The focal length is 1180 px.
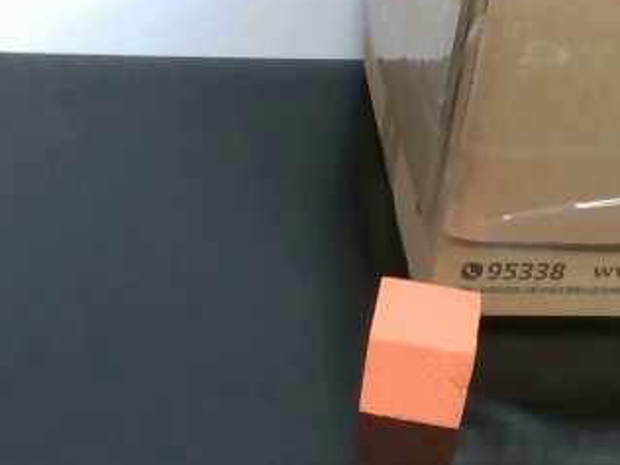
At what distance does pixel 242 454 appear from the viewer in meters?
0.404

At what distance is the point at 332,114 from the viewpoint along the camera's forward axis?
594 millimetres

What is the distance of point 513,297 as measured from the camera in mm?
463

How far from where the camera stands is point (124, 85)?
0.602 m

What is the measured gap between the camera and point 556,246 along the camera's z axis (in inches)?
17.60

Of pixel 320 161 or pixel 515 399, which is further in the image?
pixel 320 161

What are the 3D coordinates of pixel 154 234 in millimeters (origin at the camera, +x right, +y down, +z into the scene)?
(-66, 1, 504)

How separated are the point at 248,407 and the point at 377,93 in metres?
0.211

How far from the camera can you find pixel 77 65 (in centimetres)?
61.5

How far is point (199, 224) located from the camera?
1.678ft

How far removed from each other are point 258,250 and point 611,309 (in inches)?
5.68

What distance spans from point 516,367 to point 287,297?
0.094m

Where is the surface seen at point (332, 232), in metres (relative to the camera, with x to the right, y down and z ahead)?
(0.010, 0.000, 0.515)

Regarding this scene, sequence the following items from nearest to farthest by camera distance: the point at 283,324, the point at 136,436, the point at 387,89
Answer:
the point at 136,436, the point at 283,324, the point at 387,89

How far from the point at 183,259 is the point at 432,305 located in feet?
0.395

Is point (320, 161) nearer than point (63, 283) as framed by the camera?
No

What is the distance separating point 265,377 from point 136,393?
49 mm

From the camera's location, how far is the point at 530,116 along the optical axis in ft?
1.339

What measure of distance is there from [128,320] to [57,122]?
0.494ft

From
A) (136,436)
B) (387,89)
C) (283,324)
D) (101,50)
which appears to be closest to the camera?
(136,436)

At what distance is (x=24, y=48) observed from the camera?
0.626m

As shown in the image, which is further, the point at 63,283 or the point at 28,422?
the point at 63,283

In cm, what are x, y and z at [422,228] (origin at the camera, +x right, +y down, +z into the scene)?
(4.4, -0.1, 46.6)
